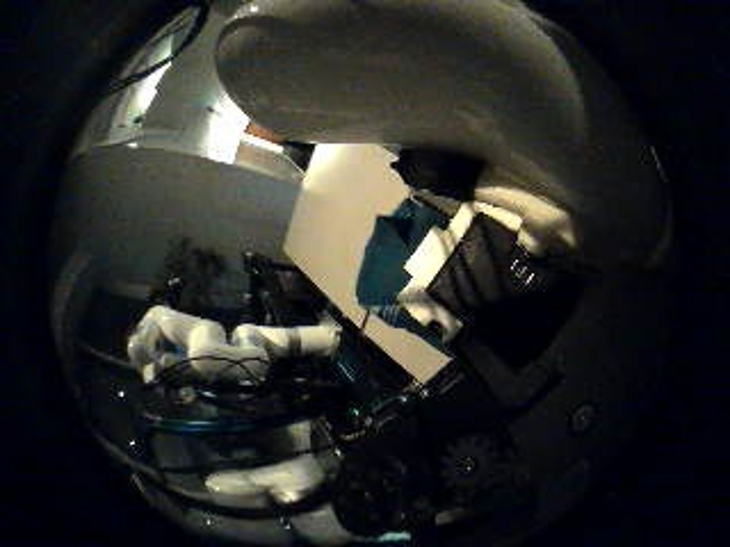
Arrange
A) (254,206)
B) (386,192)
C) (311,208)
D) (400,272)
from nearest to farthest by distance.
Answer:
(400,272), (386,192), (311,208), (254,206)

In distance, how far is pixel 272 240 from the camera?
1.94m

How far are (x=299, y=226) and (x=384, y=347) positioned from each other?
2.766 feet

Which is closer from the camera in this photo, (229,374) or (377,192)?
(229,374)

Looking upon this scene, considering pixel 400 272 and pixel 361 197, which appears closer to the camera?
pixel 400 272

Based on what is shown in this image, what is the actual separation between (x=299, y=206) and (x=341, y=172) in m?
0.48

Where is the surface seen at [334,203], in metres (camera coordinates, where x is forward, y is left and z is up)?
(0.681, 0.123, 0.273)

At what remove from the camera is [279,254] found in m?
2.12

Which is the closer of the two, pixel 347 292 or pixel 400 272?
pixel 400 272

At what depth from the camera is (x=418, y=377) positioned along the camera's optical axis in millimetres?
298

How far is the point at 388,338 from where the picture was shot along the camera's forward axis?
0.37 metres

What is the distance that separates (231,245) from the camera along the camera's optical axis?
5.504 ft

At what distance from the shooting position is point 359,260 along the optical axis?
1.608 ft

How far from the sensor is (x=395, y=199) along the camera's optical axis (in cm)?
42.0

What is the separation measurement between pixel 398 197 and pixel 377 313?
0.30 metres

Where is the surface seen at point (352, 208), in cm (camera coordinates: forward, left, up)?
(56.9, 3.9, 21.0)

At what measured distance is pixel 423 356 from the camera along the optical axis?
0.990 ft

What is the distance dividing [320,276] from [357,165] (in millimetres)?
458

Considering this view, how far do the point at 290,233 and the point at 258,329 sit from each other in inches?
30.67

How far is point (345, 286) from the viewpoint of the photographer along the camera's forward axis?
0.52 metres

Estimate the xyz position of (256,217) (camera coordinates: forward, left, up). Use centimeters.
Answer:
(166.6, 118.3, 57.6)

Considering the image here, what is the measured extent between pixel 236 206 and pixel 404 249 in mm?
1947

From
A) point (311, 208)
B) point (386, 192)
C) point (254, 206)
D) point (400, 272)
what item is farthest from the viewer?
point (254, 206)
